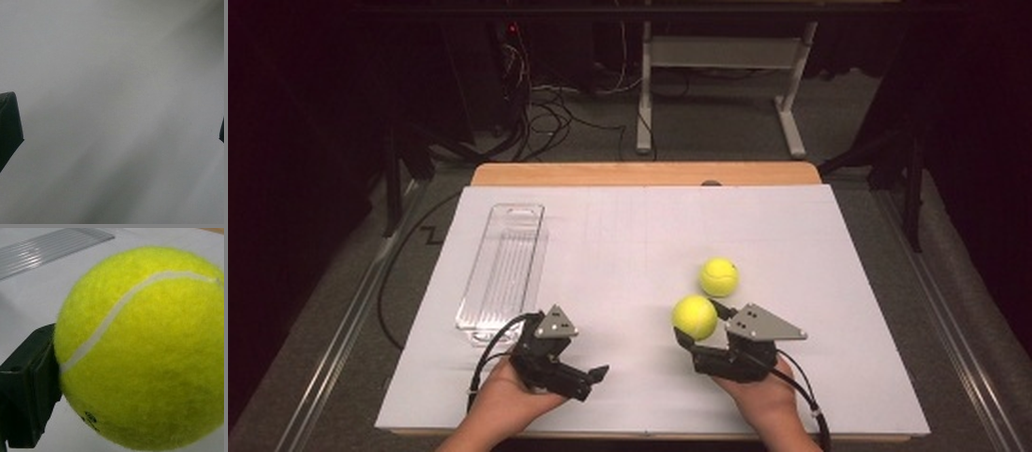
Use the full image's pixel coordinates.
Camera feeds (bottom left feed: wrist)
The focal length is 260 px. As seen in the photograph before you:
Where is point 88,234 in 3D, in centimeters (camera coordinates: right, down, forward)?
(-3.3, -15.1, 37.4)

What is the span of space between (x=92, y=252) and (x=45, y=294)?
0.386 feet

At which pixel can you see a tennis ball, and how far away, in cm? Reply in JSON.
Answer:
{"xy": [154, 347], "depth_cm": 5.1}

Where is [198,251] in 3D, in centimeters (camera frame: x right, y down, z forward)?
(12.1, -12.4, 35.6)

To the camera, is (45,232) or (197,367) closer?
(197,367)

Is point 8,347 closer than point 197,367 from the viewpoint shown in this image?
No

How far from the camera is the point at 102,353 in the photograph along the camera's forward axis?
0.178ft

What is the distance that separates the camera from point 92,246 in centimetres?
38.5

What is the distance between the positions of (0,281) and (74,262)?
9.4 centimetres

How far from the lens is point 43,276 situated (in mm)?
320

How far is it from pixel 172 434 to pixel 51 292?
25.5 cm

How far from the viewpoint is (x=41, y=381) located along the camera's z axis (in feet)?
0.231

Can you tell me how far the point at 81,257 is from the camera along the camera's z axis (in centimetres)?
35.8

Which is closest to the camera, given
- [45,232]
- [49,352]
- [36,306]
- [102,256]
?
[49,352]

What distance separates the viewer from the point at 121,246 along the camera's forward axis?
38.1 centimetres

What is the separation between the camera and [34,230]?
1.036 ft

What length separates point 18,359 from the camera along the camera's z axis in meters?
0.070

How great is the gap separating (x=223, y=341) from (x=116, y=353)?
2.2 centimetres
